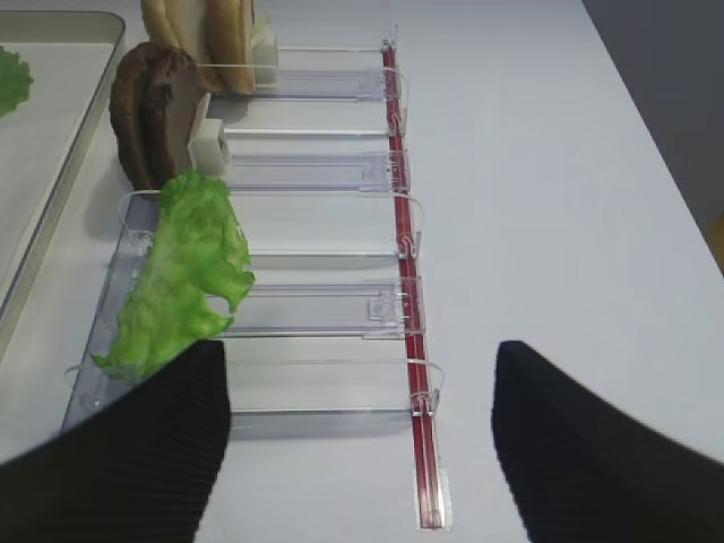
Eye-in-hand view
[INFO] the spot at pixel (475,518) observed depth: 26.7 centimetres
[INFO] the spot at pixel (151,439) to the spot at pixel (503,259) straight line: 30.7 centimetres
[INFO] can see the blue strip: no
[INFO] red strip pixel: (413,341)
